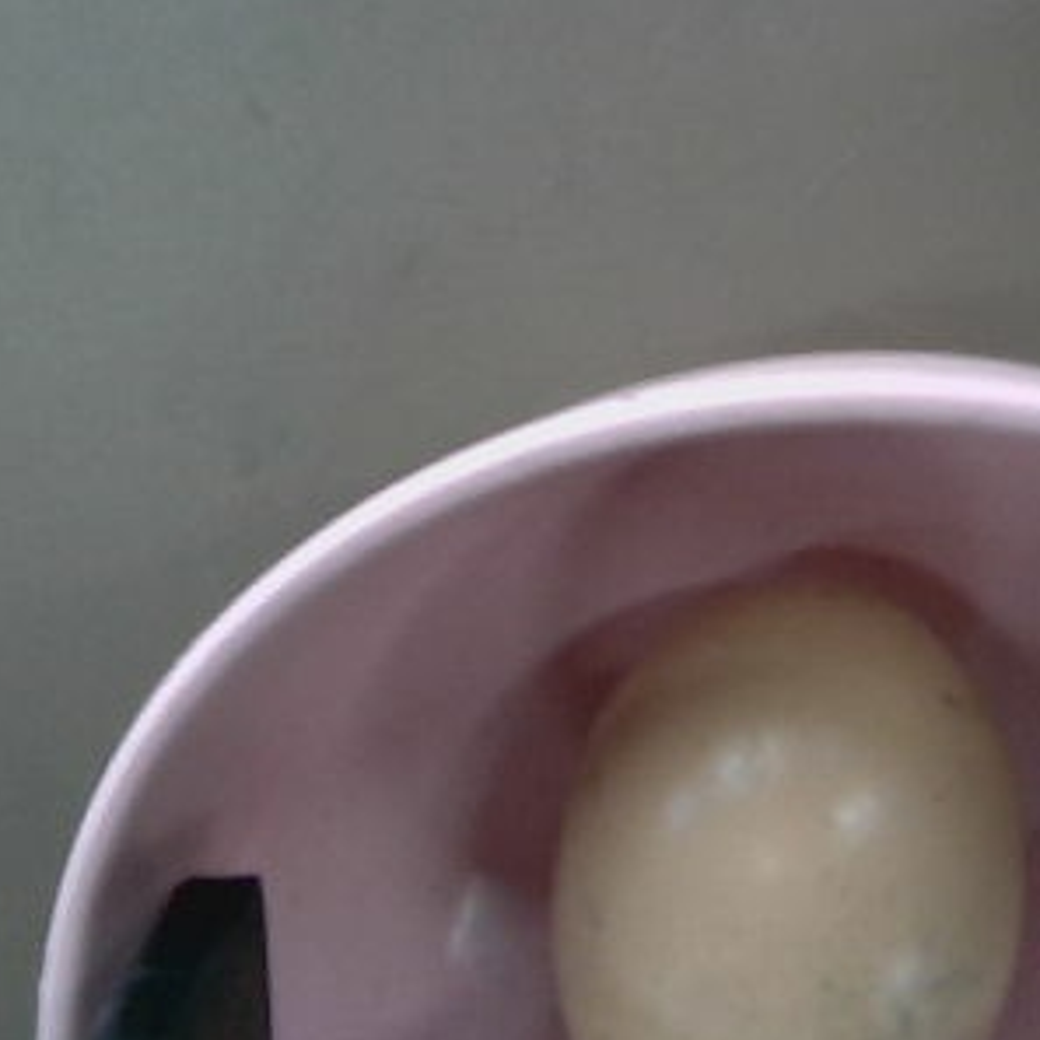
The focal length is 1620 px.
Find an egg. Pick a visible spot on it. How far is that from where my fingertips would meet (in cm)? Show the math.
Where the fingertips would meet: at (750, 912), depth ≈ 16.0 cm
Egg: at (793, 824), depth ≈ 13.7 cm
Forward = object depth − fingertip depth = 13.7 − 16.0 = -2.3 cm
Right of the fingertips ≈ 0.2 cm
Down from the fingertips ≈ -1.6 cm
Straight-line distance = √(forward² + right² + down²) = √((-2.3)² + 0.2² + (-1.6)²) = 2.8 cm
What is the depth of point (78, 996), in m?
0.145
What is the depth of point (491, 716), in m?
0.163
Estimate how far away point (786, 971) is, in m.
0.136
